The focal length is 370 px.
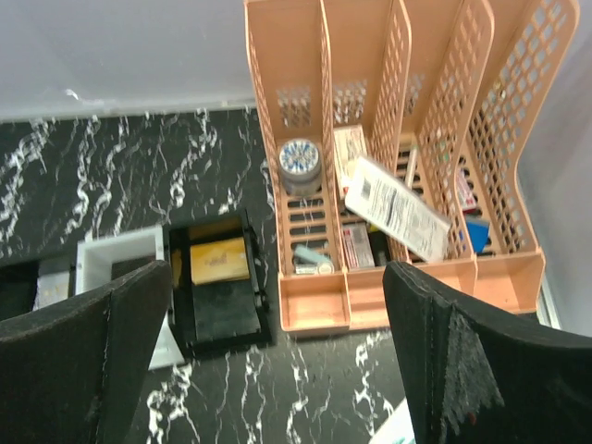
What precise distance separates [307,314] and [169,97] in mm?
480

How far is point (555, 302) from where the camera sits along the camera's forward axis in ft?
1.66

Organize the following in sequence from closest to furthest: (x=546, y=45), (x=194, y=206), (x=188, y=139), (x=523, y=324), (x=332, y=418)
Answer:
1. (x=523, y=324)
2. (x=546, y=45)
3. (x=332, y=418)
4. (x=194, y=206)
5. (x=188, y=139)

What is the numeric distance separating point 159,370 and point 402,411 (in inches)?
13.06

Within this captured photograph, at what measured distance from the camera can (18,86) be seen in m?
0.66

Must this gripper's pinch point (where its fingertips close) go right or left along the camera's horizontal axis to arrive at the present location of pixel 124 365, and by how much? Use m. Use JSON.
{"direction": "left", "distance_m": 0.042}

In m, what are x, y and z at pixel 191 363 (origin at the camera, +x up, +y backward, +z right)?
(-0.192, -0.506, -0.148)

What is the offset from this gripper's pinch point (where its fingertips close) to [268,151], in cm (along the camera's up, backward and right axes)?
(11.4, -32.6, -2.8)

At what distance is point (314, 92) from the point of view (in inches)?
20.23

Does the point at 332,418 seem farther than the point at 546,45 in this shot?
Yes

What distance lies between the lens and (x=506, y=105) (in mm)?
469

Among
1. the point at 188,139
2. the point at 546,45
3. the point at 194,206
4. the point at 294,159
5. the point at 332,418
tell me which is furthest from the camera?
the point at 188,139

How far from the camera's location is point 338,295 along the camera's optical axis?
510 mm

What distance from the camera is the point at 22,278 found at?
1.781 feet

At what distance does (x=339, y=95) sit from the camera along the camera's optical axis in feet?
1.71

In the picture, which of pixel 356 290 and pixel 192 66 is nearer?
pixel 356 290

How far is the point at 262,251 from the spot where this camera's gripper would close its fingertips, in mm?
415

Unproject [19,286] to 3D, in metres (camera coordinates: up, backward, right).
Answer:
(-0.093, -0.548, -0.422)

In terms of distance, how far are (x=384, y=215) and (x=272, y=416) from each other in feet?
0.98

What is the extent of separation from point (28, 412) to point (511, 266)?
1.710ft

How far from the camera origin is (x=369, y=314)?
0.49 meters

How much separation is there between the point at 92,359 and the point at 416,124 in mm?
592

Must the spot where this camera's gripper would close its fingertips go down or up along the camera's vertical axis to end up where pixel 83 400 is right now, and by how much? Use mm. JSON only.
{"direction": "down", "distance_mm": 24}

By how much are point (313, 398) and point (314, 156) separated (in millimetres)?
334

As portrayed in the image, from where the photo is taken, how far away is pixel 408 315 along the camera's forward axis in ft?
0.39

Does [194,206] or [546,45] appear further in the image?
[194,206]

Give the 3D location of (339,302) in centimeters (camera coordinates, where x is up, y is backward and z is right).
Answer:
(-10.7, -50.9, 5.9)
